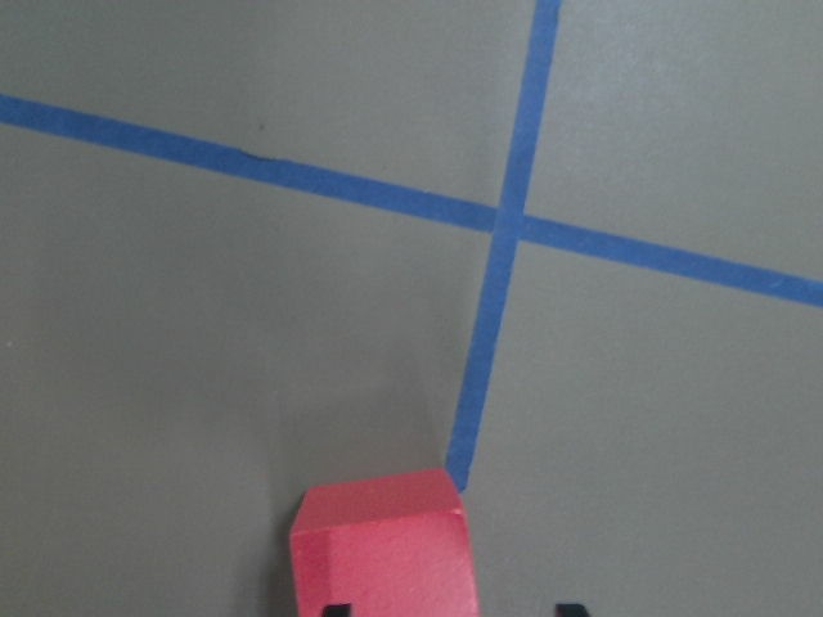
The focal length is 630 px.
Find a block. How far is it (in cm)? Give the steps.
Position in the image: (381, 546)
Endpoints: (292, 562), (469, 541)
Size in the image = sqrt((469 - 292)^2 + (562 - 541)^2) = 178 px
Real size ≈ 5.5 cm
Depth = focal length * real size / size in the image = 630 * 5.5 / 178 = 19.5 cm
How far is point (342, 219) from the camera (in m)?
0.25
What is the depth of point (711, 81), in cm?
26.7
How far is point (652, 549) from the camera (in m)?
0.25
